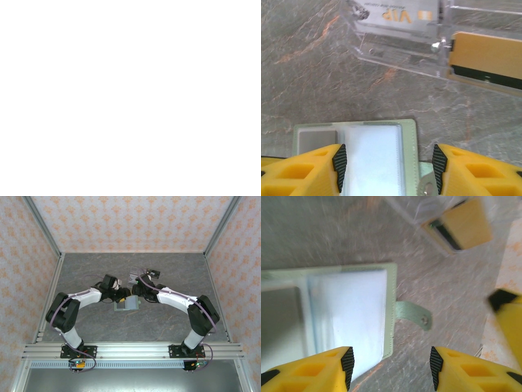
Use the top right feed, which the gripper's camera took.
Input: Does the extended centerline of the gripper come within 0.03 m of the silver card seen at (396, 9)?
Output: Nope
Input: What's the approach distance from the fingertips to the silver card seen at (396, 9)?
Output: Approximately 0.095 m
